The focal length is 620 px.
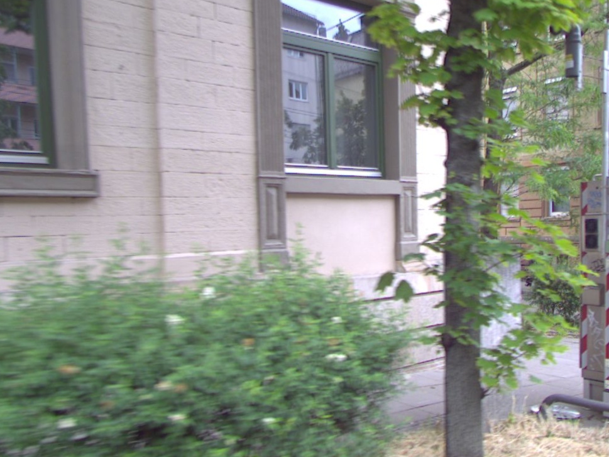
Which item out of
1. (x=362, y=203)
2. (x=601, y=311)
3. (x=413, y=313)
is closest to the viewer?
(x=413, y=313)

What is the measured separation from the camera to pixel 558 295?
3140 mm

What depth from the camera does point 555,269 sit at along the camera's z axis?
10.1 ft

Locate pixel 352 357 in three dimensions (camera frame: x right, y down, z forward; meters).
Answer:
(0.51, 1.29, 6.38)

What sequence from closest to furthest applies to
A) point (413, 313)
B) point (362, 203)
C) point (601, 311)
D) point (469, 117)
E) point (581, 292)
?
point (413, 313) < point (581, 292) < point (469, 117) < point (601, 311) < point (362, 203)

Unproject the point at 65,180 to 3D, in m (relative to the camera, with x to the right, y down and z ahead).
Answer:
(-1.78, -0.34, 4.78)

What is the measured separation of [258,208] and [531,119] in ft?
10.4

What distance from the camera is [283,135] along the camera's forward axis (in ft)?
19.6

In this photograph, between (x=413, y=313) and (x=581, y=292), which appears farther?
(x=581, y=292)

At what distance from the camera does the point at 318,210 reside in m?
6.33

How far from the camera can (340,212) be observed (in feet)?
21.4

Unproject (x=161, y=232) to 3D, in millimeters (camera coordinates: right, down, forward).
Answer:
(-1198, 37, 5339)

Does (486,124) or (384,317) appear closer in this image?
(384,317)

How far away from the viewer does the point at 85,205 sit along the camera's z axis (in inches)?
196

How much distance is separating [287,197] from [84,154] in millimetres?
1947

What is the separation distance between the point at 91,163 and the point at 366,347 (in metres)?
3.20

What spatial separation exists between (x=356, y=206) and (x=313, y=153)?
32.6 inches

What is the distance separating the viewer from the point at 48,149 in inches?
195

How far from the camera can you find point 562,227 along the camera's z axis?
8.80 ft

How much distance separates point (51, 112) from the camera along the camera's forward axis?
16.2 ft

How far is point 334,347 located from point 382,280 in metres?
3.39

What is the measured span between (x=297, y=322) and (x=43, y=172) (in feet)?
8.39

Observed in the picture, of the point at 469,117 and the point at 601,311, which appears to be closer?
the point at 469,117
